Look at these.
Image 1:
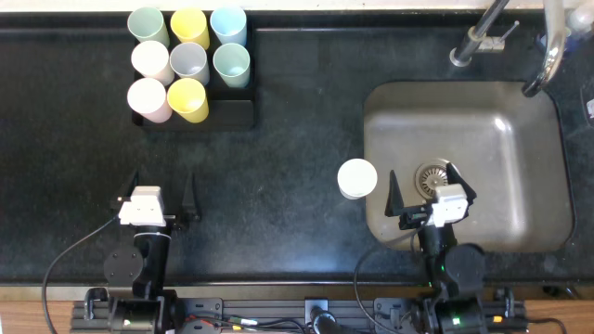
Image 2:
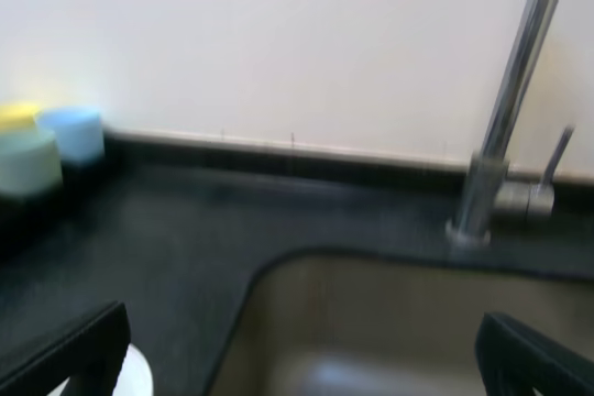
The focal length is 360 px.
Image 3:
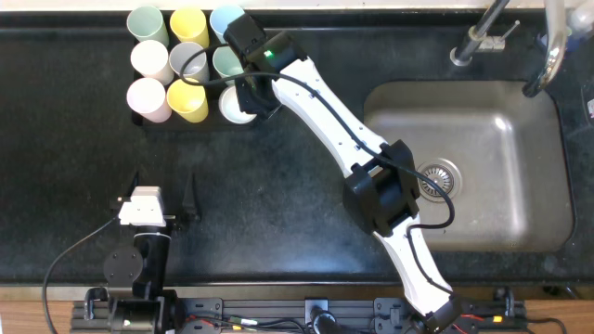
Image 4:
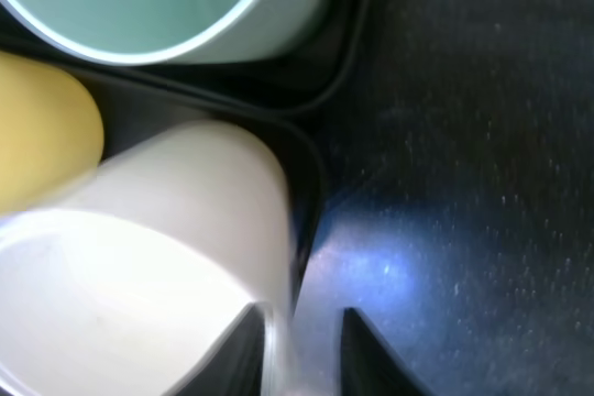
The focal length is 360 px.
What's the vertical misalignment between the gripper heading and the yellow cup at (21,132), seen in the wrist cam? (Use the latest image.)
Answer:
3.5 centimeters up
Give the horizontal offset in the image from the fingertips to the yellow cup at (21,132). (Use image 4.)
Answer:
10.4 centimeters to the left
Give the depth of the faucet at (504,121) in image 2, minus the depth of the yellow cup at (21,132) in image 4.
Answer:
20.7 centimeters
